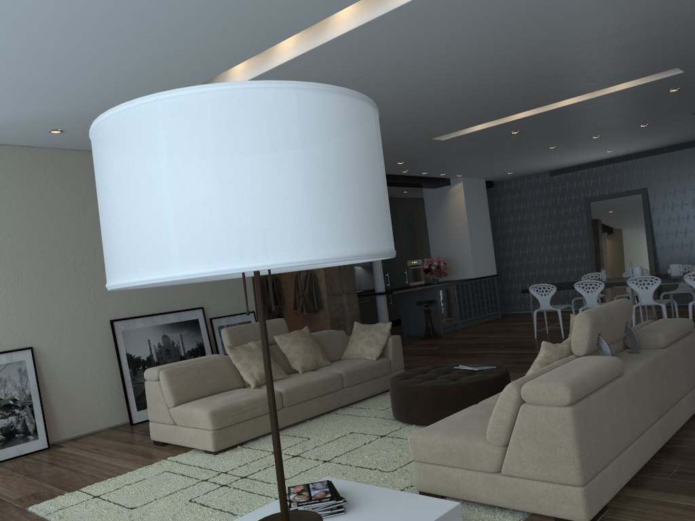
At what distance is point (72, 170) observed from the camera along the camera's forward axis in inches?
252

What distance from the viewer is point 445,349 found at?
9.19 meters

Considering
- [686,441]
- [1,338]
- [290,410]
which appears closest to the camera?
[686,441]

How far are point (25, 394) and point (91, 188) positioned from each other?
2.23 metres

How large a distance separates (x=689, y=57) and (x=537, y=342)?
4422 millimetres

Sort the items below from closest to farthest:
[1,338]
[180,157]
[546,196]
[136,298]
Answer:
1. [180,157]
2. [1,338]
3. [136,298]
4. [546,196]

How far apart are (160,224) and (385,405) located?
4931 mm

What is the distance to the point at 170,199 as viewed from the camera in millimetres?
1170

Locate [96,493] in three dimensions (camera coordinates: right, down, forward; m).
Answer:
(-1.75, 1.62, 4.19)

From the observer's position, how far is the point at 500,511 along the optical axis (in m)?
3.11

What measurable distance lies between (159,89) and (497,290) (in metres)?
9.56

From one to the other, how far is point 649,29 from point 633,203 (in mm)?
7601

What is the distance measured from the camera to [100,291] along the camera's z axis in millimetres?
6485

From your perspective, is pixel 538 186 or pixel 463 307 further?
pixel 538 186

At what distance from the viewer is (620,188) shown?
11.9m

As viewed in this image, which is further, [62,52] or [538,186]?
[538,186]

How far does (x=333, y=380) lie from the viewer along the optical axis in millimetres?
5814

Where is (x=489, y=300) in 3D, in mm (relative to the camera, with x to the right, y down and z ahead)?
(2986, 834, 12641)

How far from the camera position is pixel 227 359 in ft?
18.7

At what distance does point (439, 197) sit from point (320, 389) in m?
7.72

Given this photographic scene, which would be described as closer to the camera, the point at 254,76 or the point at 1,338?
the point at 254,76

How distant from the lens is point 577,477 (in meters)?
2.80

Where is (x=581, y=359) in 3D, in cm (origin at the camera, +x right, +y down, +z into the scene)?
(130, 55, 335)
